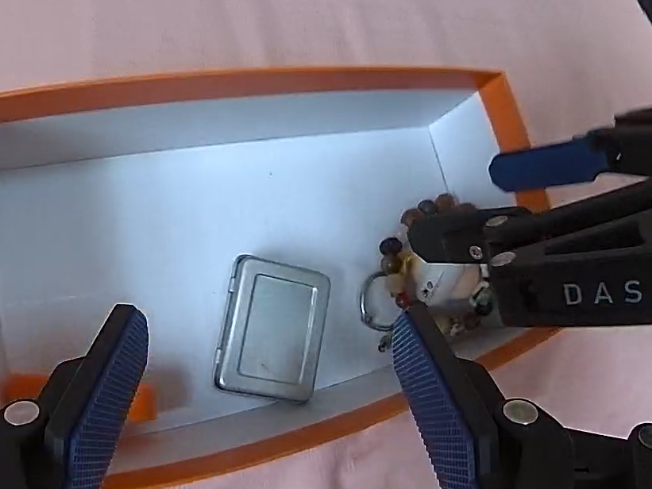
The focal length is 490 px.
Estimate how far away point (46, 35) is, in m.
0.22
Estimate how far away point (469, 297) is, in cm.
22.2
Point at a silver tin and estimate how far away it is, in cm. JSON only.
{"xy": [275, 310], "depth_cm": 20.4}
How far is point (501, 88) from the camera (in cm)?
22.4
